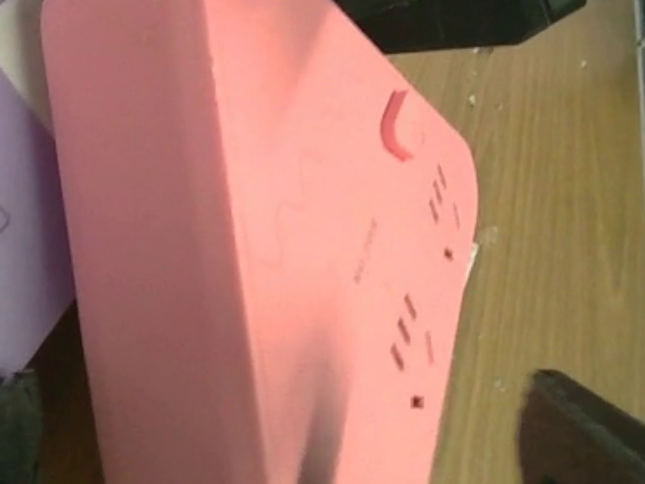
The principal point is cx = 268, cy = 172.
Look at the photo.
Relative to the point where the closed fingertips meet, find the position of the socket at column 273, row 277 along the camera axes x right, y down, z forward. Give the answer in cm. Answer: (0.0, -2.0, -0.3)
